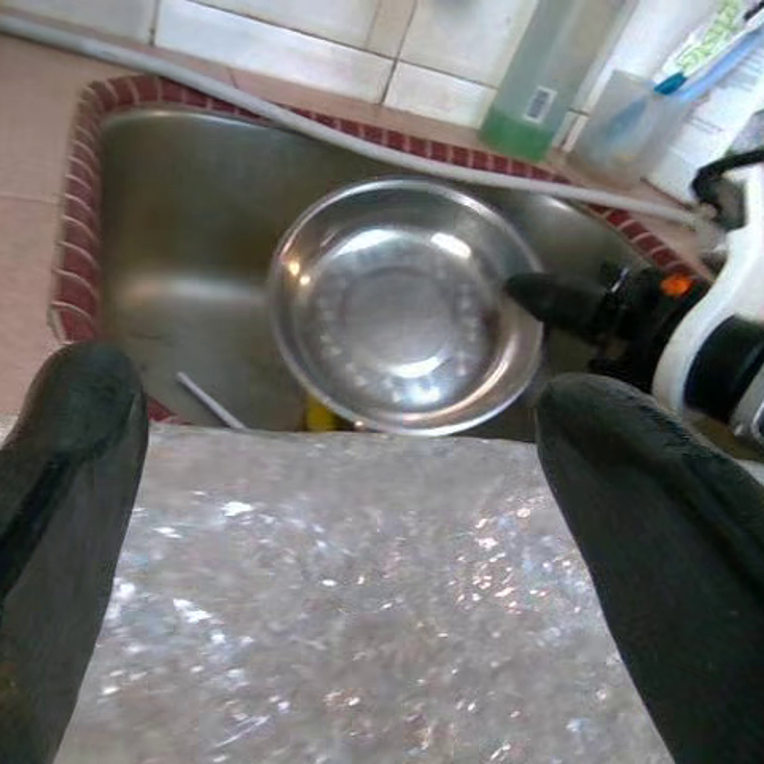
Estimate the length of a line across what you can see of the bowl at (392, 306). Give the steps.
Real span ~ 14.1 cm
Endpoints: (271, 306), (518, 306)
Apparent span = 518 - 271 = 247 px
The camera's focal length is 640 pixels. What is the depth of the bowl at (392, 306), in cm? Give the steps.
Depth = focal length * real span / apparent span = 640 * 14.1 / 247 = 36.5 cm
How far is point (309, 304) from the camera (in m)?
0.355
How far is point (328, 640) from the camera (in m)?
0.131
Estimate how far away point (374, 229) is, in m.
0.366
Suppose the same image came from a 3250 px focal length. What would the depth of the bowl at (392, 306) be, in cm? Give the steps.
Depth = focal length * real span / apparent span = 3250 * 14.1 / 247 = 185.5 cm
